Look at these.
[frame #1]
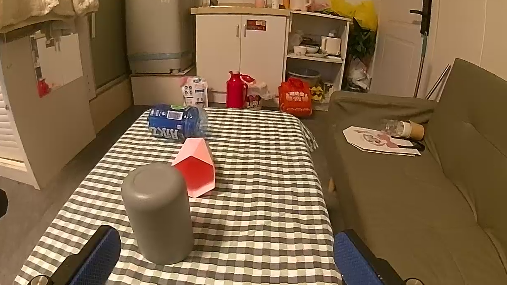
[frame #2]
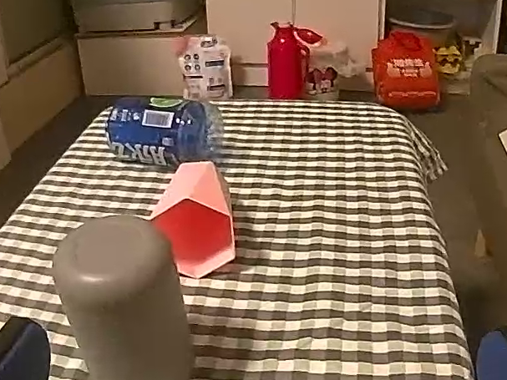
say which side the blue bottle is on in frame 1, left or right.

left

